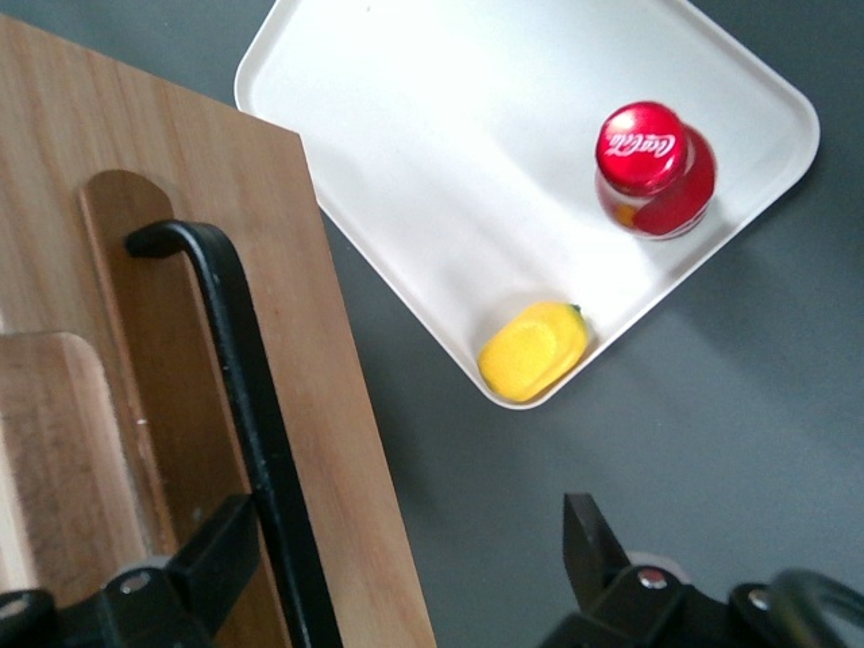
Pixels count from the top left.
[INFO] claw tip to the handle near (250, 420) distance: 2 in
